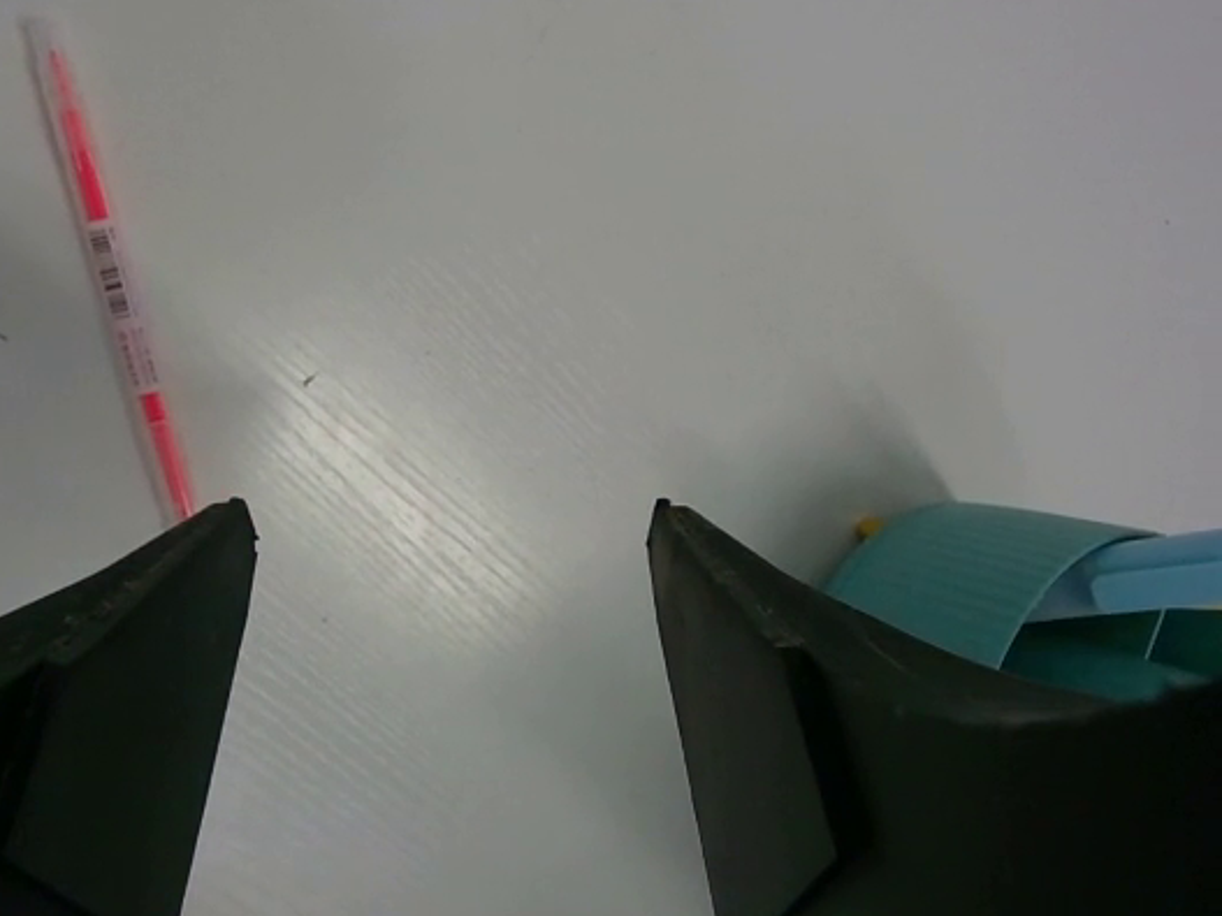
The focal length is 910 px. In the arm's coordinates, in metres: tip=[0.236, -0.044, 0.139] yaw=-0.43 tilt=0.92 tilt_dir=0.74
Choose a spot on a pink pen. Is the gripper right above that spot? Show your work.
Pink pen: at (54, 75)
Where the gripper would land: (255, 453)
Error right in the picture ≈ -0.052 m
Error up in the picture ≈ 0.103 m
Picture right, in the arm's axes = (cos(yaw), sin(yaw)) = (cos(-0.43), sin(-0.43)) = (0.909, -0.417)
Picture up, in the arm's axes = (-sin(yaw), cos(yaw)) = (0.417, 0.909)
Move = error right × picture right + error up × picture up = -0.052 × (0.909, -0.417) + 0.103 × (0.417, 0.909) = (-0.004, 0.115) m
Goal = tip + move = (0.236, -0.044) + (-0.004, 0.115) = (0.232, 0.071) m
Distance to move = √((-0.004)² + 0.115²) = 0.115 m
Lined up (within 0.02 m)? 0.115 ≥ 0.02, so no
